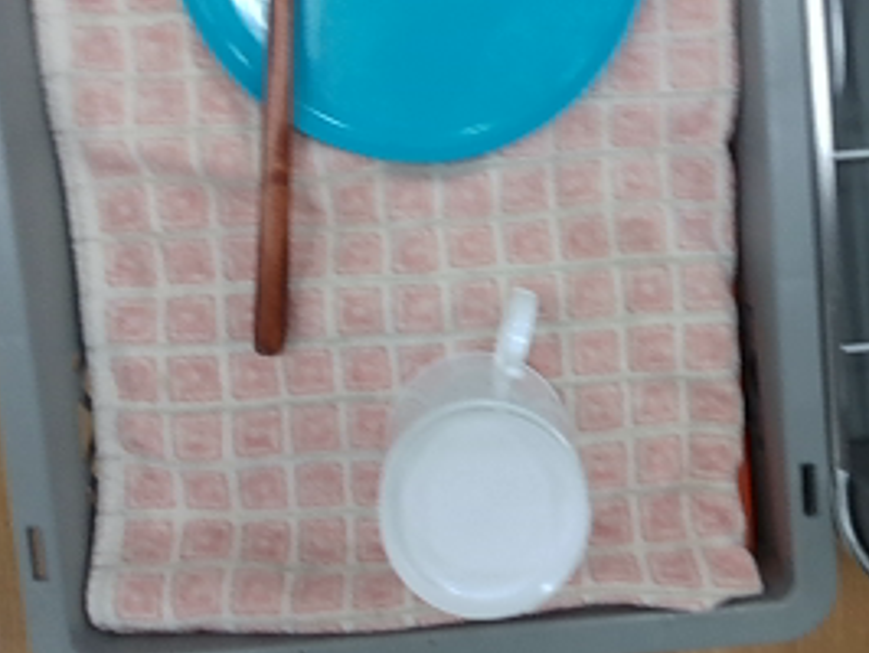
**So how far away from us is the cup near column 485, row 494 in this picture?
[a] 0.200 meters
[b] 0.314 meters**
[b]

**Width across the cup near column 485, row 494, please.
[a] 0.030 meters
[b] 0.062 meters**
[b]

